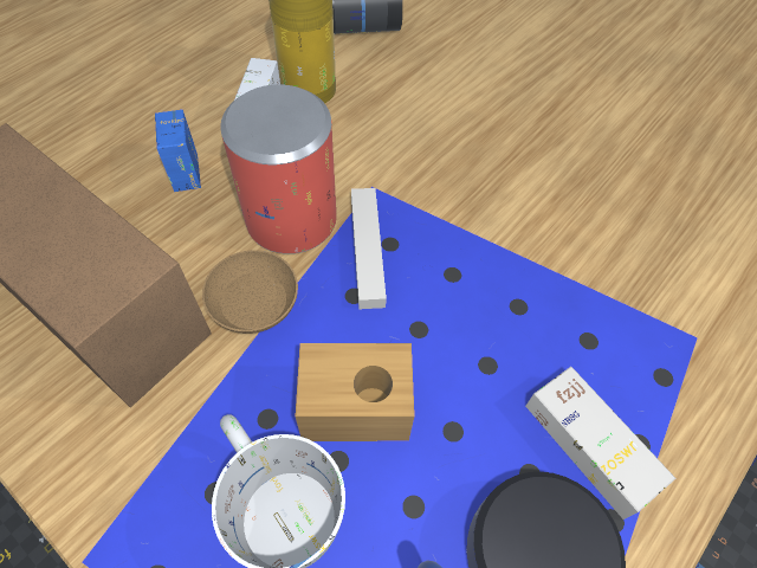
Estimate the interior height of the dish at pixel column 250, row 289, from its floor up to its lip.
0.6 inches
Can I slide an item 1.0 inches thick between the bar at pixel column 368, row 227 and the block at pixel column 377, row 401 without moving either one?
yes
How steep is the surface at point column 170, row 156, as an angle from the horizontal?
90°
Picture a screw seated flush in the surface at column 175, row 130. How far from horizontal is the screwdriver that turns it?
90°
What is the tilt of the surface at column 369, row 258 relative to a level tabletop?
0°
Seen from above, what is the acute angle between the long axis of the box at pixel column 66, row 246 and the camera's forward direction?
53°
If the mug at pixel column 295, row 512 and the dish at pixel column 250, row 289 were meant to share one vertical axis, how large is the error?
6.3 inches
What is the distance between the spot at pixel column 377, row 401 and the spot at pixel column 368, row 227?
5.6 inches
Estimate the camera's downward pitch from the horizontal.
59°
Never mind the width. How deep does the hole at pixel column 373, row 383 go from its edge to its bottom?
1.5 inches
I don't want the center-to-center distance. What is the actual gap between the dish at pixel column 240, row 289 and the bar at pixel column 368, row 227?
1.7 inches
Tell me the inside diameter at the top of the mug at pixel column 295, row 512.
2.6 inches
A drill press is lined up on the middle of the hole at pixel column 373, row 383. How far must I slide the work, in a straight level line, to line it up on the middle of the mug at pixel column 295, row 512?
3.4 inches
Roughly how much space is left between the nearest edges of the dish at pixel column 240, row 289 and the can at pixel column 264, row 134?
0.4 inches
